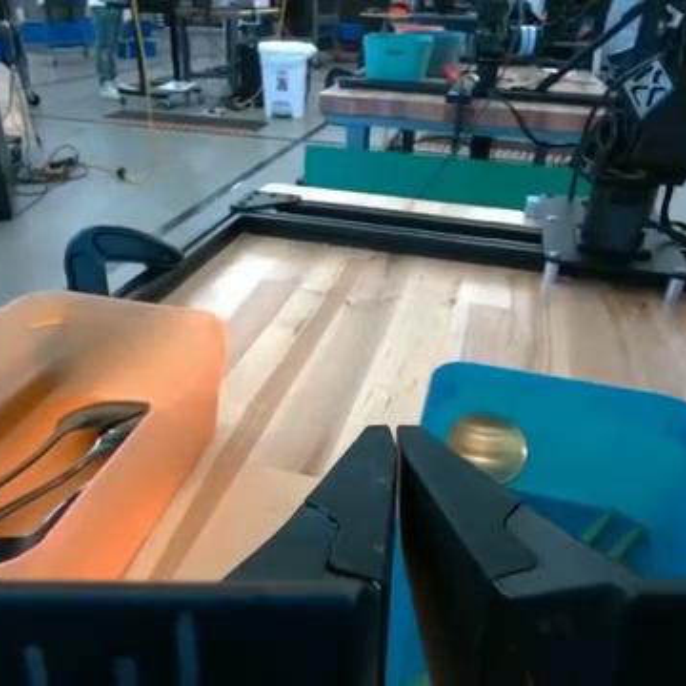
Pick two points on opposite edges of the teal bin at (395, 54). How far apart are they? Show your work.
True span ~ 18.4 cm
Edges: (365, 55), (430, 59)
Span in the image = sqrt((430 - 365)**2 + (59 - 55)**2) = 65 px
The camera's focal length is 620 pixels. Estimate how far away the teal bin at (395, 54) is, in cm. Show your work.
Distance from the camera = focal length * true span / span in the image = 620 * 18.4 / 65 = 175.5 cm
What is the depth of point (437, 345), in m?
0.463
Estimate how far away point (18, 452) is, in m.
0.334
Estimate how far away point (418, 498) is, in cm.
8.4
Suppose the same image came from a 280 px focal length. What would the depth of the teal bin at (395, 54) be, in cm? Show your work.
Distance from the camera = focal length * true span / span in the image = 280 * 18.4 / 65 = 79.3 cm
